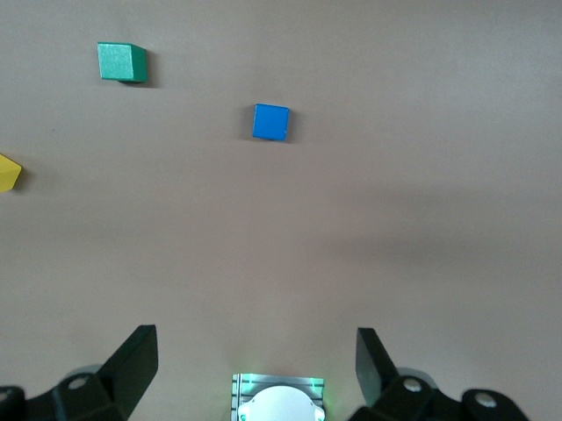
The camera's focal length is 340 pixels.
camera to the green cube @ 121,61 distance pls Answer: 47.9cm
I'm about to grab the blue cube @ 270,121. How wide is it? Answer: 5.4cm
In three-dimensional space, how far apart are the blue cube @ 270,121 and the green cube @ 121,61? Answer: 22.7cm
